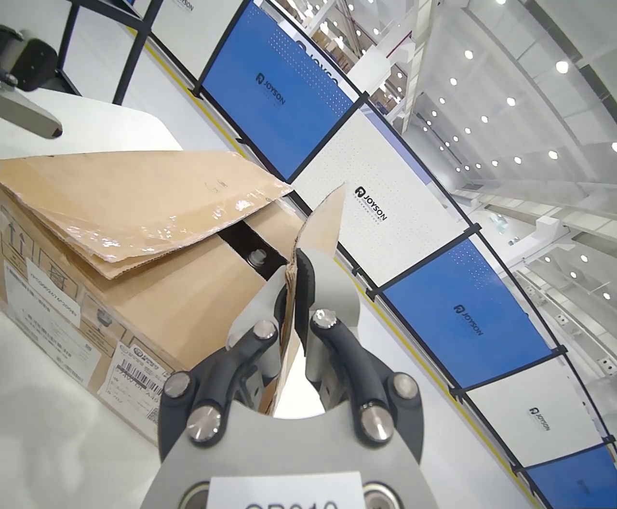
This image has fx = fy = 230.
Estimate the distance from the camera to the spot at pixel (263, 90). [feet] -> 7.6
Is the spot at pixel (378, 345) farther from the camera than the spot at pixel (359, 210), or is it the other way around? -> spot at pixel (359, 210)
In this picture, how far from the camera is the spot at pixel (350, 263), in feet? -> 8.2
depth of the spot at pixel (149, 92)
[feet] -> 6.0
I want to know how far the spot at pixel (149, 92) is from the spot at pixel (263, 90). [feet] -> 3.4
